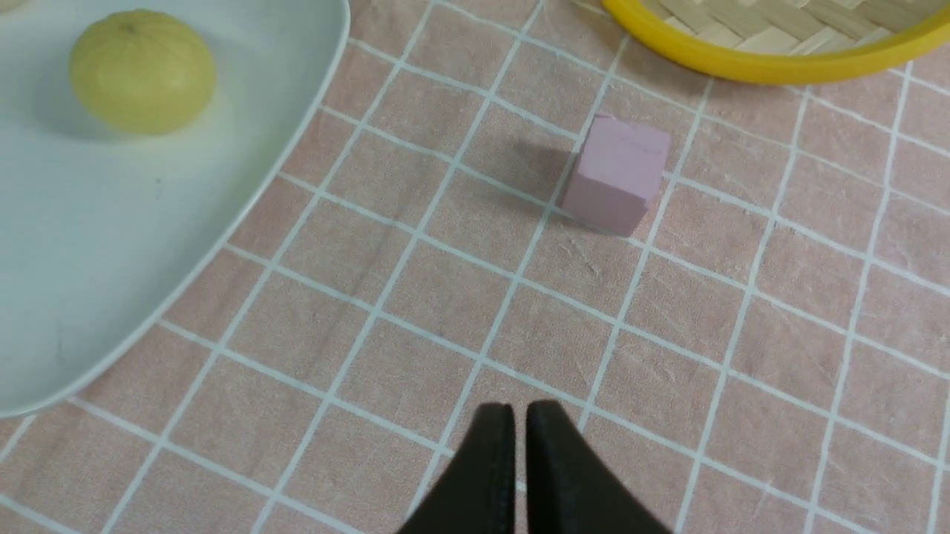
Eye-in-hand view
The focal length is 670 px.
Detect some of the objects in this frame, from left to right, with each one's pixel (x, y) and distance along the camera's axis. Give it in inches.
white plate: [101, 231]; 11.0 in
yellow-green ball: [136, 71]; 10.6 in
pink cube: [616, 179]; 10.9 in
yellow woven basket: [758, 41]; 13.3 in

